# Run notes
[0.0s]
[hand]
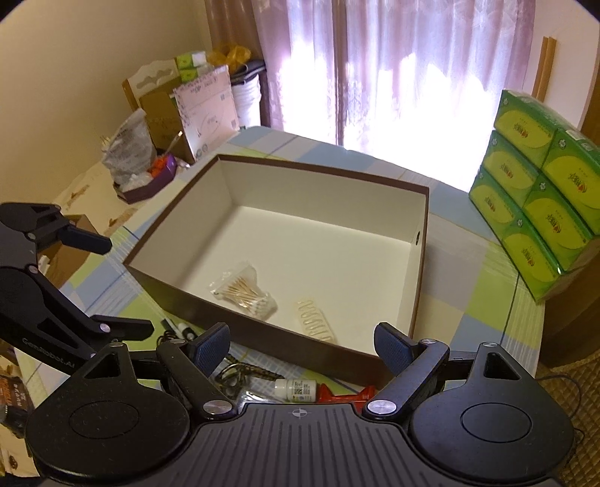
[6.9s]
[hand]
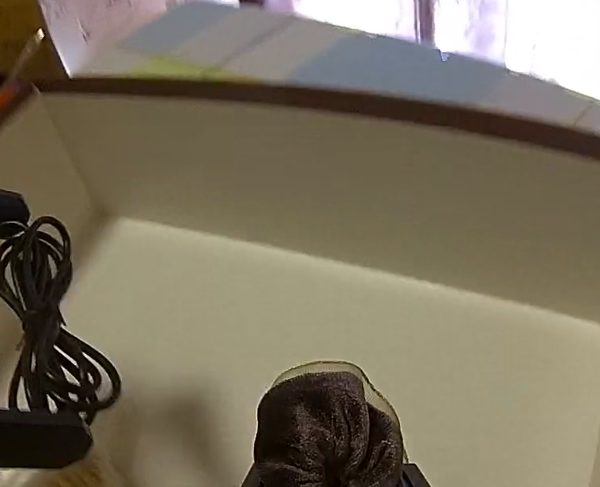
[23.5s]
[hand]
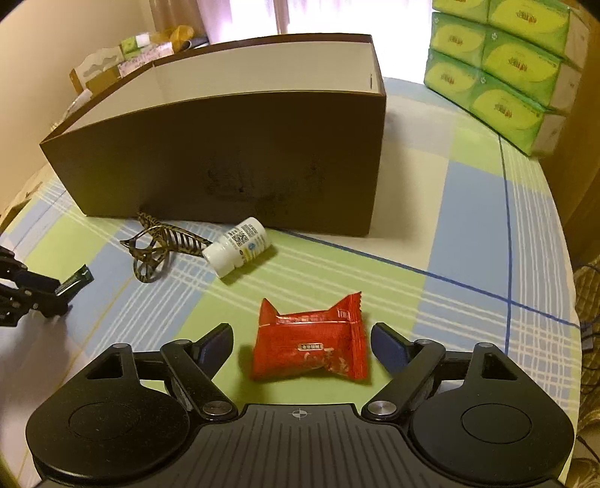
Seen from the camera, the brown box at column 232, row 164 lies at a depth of 6.9 in.
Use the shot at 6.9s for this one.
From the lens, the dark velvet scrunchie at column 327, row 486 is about 4.3 in away.
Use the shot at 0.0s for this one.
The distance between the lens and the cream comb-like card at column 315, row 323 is 13.5 in.
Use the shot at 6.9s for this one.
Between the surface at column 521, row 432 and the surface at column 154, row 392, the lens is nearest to the surface at column 521, row 432.
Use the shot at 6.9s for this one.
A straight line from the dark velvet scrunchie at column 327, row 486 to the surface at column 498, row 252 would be 7.1 in long.
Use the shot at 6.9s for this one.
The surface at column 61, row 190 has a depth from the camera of 13.5 in.
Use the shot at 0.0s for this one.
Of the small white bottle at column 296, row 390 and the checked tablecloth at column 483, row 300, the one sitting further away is the checked tablecloth.
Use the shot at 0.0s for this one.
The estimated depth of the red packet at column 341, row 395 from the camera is 11.5 in.
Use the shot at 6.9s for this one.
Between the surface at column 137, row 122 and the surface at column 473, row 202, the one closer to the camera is the surface at column 473, row 202.
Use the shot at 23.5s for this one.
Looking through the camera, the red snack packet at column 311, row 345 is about 5.7 in away.
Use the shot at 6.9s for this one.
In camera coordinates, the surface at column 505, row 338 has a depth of 10.7 in.
